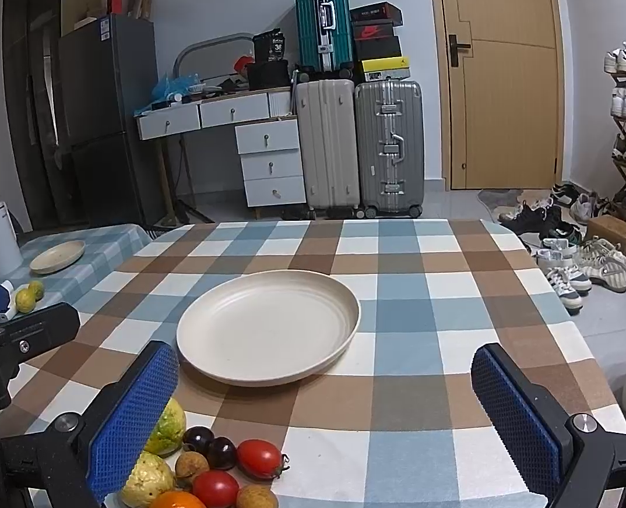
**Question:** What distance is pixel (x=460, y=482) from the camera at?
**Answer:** Approximately 21.1cm

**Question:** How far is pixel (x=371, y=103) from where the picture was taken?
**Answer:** Approximately 198.2cm

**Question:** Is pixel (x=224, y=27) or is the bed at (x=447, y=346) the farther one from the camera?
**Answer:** Not visible

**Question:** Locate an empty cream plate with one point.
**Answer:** (x=267, y=334)

